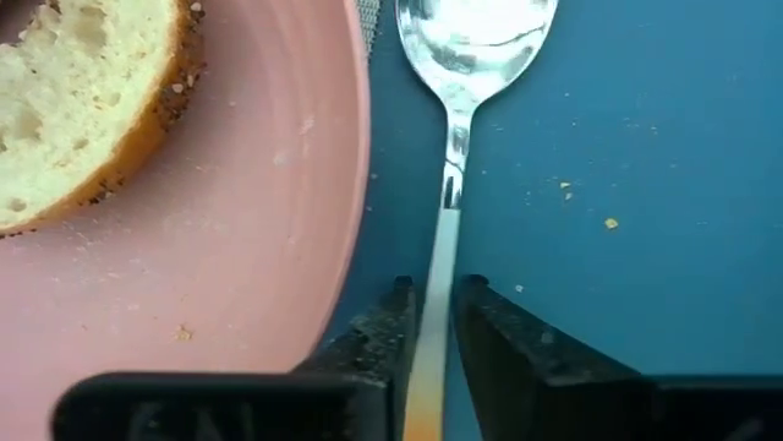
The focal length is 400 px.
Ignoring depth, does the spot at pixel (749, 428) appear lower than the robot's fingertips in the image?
Yes.
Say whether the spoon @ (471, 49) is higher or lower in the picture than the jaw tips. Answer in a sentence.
In the picture, the spoon @ (471, 49) appears higher than the jaw tips.
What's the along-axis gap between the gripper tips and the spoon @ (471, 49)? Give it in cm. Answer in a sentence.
The approach-axis offset between the TCP and the spoon @ (471, 49) is 1.7 centimetres.
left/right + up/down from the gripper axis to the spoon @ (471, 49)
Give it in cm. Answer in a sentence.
In the gripper's frame, pointing the fingers straight at the spoon @ (471, 49) calls for a shift of 1.0 centimetres right and 6.2 centimetres up.
